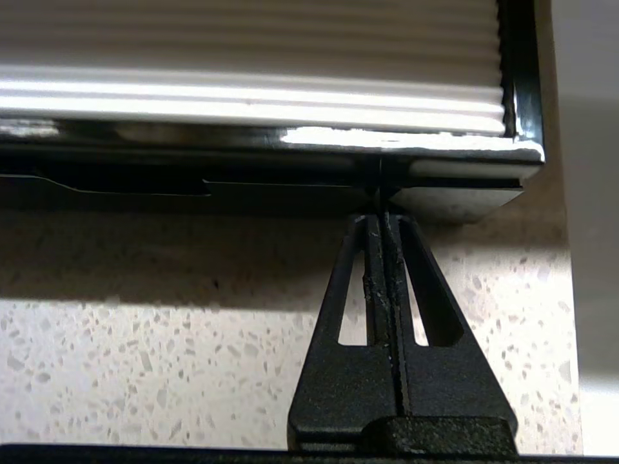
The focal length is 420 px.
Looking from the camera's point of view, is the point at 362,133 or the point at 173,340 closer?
the point at 362,133

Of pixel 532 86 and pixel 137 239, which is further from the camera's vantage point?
pixel 137 239

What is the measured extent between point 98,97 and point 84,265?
85 mm

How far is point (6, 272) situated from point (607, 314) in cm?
34.0

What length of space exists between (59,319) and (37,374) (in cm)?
2.1

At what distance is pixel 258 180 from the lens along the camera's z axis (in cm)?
11.3

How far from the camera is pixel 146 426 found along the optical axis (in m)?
0.15

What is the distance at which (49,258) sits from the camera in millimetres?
170

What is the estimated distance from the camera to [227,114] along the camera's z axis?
103mm

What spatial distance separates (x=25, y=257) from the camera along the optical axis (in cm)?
17.1

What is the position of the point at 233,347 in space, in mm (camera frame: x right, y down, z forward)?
(-28, 43, 158)

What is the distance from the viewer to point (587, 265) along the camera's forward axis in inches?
10.91

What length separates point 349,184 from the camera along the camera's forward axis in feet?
0.37

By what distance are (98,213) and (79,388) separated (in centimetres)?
6.5

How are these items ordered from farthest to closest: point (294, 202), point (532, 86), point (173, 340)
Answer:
point (173, 340)
point (294, 202)
point (532, 86)

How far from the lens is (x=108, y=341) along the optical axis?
0.531 ft

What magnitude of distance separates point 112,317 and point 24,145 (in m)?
0.08

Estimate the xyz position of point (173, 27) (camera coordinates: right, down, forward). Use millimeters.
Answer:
(-34, -52, 109)

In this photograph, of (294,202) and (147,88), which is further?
(294,202)

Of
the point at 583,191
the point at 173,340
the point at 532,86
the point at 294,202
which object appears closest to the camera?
the point at 532,86

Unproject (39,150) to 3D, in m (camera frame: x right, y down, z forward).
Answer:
(-0.066, -0.020, 0.109)

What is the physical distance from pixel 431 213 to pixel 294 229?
5.4 centimetres

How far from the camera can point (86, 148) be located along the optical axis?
0.11 metres
